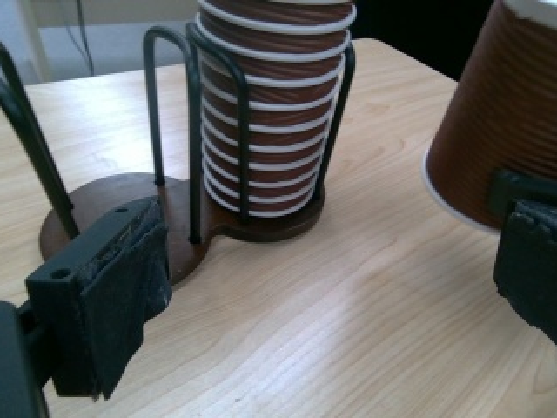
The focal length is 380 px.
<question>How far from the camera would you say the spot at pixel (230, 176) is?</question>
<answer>About 25.2 cm</answer>
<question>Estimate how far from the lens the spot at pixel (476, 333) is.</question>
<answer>About 24.0 cm</answer>
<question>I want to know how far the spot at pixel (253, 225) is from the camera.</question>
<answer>About 27.2 cm</answer>
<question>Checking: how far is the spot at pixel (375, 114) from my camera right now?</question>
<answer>About 44.4 cm</answer>
